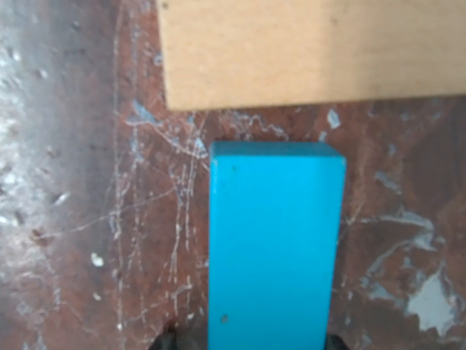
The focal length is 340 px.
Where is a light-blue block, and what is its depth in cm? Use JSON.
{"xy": [274, 184], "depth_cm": 7.1}
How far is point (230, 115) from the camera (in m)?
0.081
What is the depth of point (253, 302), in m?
0.079
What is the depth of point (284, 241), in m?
0.075
